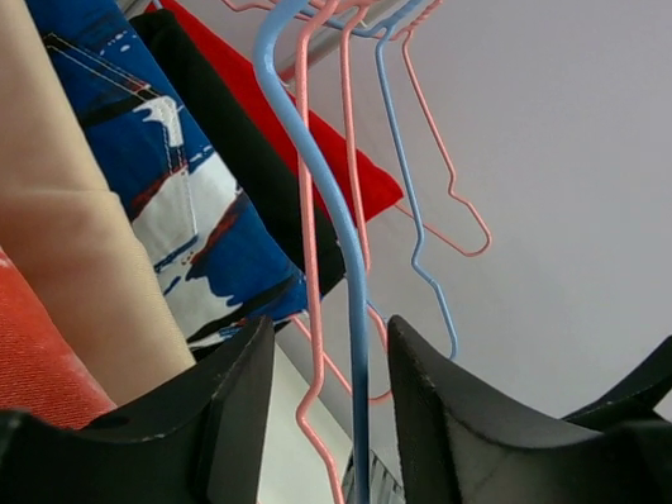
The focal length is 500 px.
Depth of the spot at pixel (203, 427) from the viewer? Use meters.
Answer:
It's 0.073 m away.
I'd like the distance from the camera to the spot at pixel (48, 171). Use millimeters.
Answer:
About 209 mm.
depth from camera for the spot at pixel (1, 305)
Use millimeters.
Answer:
144 mm from the camera.
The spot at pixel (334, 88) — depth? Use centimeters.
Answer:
I'd say 59.9 cm.
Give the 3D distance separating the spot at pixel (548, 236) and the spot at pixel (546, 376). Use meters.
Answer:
~0.207 m
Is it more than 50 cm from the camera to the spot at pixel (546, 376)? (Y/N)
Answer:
Y
